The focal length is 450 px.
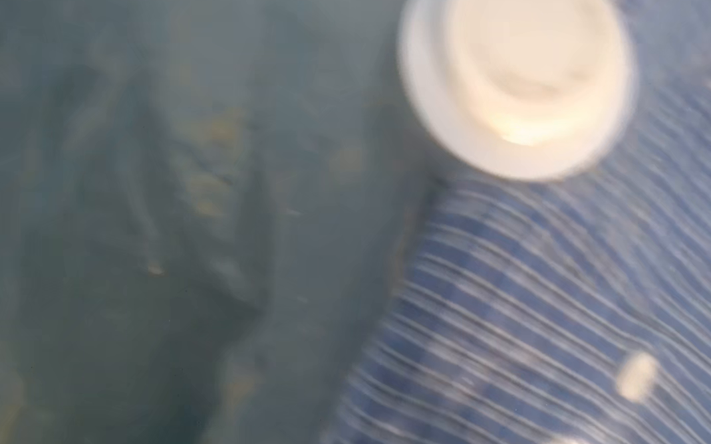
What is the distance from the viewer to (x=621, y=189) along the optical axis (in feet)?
0.341

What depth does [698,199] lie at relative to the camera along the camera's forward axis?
0.367ft

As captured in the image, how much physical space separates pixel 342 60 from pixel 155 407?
0.077 meters

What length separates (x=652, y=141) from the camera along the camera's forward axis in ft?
0.353

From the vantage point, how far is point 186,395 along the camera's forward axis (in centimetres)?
9.2

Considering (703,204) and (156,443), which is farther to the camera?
(703,204)

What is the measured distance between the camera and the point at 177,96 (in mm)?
90

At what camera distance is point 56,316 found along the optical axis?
8.5 centimetres

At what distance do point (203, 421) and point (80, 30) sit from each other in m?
0.074

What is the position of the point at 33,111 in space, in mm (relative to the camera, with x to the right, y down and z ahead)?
(-57, -18, 84)

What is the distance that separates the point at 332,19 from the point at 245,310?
0.060 metres

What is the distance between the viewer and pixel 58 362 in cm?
8.5

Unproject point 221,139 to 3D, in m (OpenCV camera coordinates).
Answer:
(-0.026, -0.015, 0.092)

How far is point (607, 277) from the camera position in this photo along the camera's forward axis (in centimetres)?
10.3

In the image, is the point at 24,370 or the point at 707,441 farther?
the point at 707,441

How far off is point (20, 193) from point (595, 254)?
0.118 metres

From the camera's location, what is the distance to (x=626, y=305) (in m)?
0.105

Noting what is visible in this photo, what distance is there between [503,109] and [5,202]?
95 millimetres

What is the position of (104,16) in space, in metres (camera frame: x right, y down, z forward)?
(-0.045, -0.035, 0.087)

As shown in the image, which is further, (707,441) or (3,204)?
(707,441)
